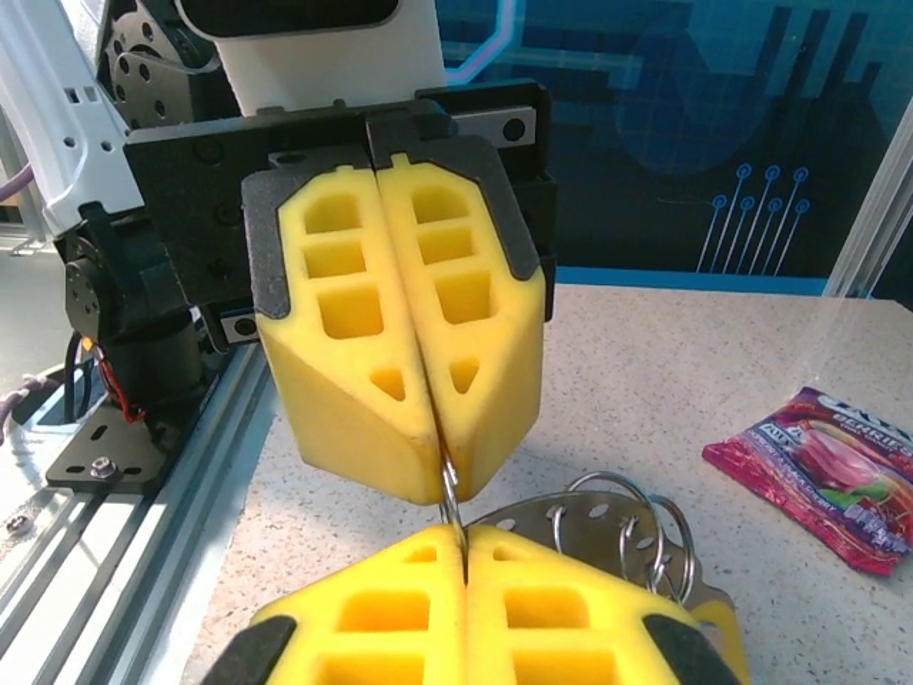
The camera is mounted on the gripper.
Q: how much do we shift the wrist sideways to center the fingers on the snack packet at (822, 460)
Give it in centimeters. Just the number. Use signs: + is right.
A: +24.9
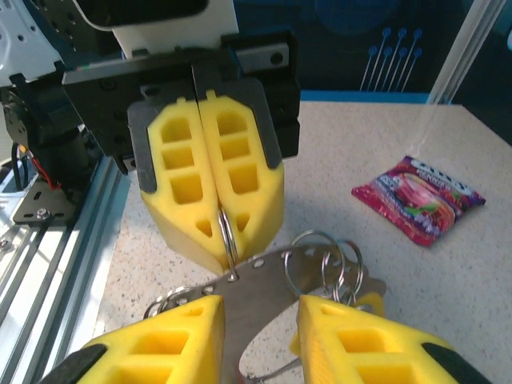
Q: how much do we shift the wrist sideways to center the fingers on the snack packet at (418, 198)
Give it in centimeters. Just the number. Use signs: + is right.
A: +22.1
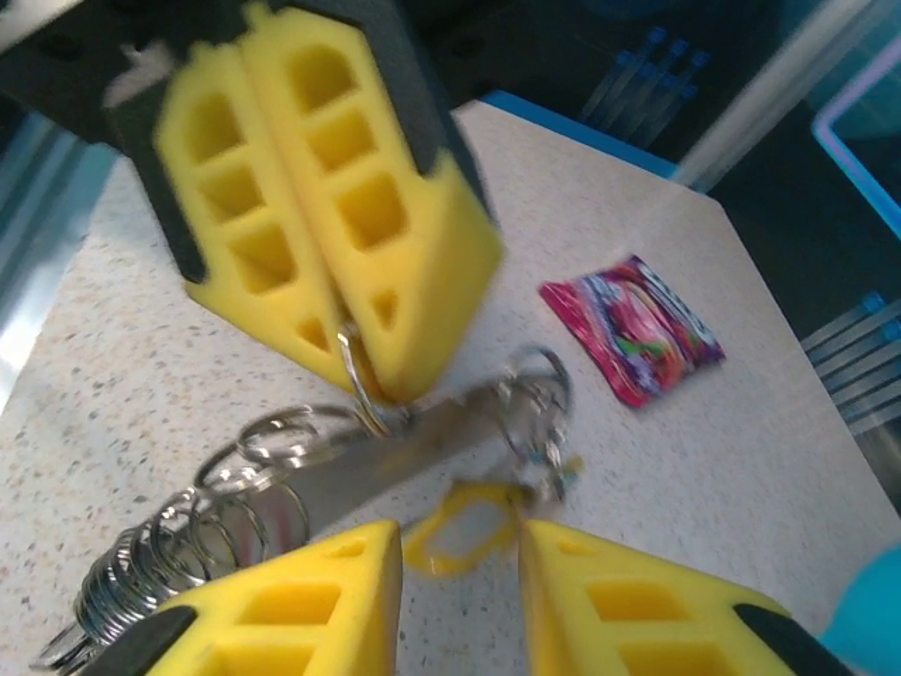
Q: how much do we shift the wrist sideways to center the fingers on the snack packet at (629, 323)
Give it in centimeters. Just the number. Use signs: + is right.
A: +14.5
